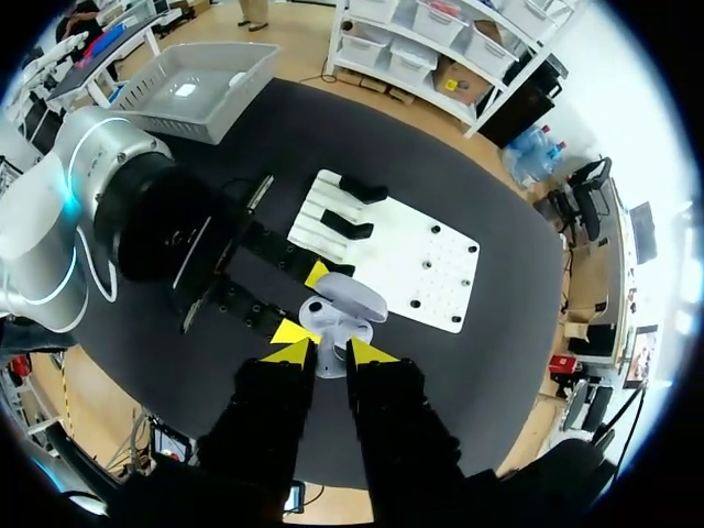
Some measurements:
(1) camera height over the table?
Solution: It's 12.2 inches up.
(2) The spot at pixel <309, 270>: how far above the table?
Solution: It's 6.4 inches up.
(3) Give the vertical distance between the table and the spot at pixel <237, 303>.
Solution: Its height is 6.2 inches.
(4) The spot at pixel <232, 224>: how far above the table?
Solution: It's 6.6 inches up.
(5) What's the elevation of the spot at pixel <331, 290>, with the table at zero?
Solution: It's 6.8 inches up.
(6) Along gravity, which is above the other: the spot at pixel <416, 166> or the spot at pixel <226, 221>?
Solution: It's the spot at pixel <226, 221>.
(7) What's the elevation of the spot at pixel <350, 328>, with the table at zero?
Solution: It's 6.5 inches up.
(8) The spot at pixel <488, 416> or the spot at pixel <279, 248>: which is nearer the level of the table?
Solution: It's the spot at pixel <488, 416>.
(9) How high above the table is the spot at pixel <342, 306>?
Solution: Its height is 6.6 inches.
